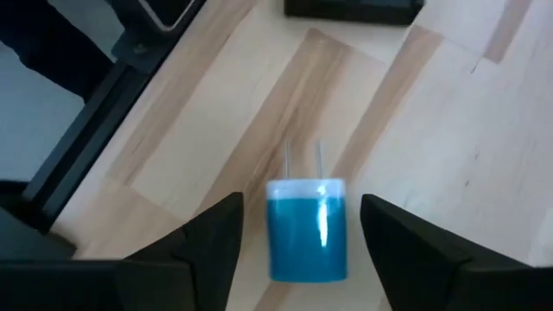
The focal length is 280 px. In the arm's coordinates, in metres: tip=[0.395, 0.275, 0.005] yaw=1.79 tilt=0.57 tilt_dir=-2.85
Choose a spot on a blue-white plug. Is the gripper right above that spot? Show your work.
Blue-white plug: at (308, 229)
Going straight down, the gripper lands at: (303, 204)
Offset right in the image ≈ 0.000 m
Offset up in the image ≈ -0.008 m
Image right, in the arm's axes = (cos(yaw), sin(yaw)) = (cos(1.79), sin(1.79)) = (-0.217, 0.976)
Image up, in the arm's axes = (-sin(yaw), cos(yaw)) = (-0.976, -0.217)
Move = offset right × image right + offset up × image up = 0.000 × (-0.217, 0.976) + (-0.008) × (-0.976, -0.217) = (0.008, 0.002) m
Goal = tip + move = (0.395, 0.275) + (0.008, 0.002) = (0.403, 0.277) m
Length of the move = √(0.008² + 0.002²) = 0.008 m
Lined up (within 0.02 m)? 0.008 < 0.02, so yes
